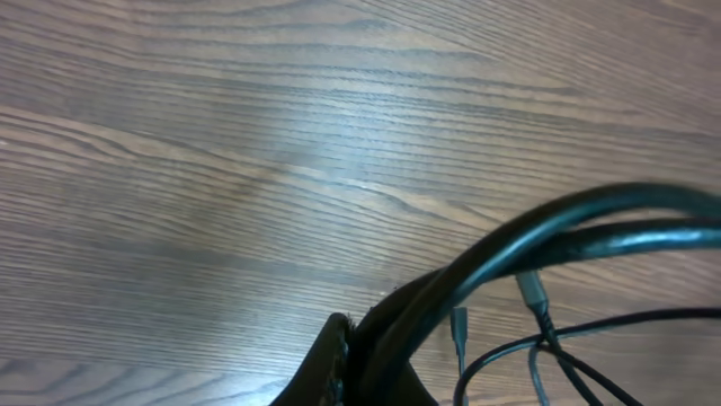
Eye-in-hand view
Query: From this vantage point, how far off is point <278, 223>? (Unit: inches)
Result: 10.6 inches
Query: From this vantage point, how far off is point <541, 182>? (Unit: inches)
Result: 12.5 inches
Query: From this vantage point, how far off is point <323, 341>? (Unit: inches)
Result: 3.0 inches
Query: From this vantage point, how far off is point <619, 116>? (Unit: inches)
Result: 13.0 inches
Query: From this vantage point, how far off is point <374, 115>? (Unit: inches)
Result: 10.9 inches
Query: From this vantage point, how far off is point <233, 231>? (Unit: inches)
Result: 10.3 inches
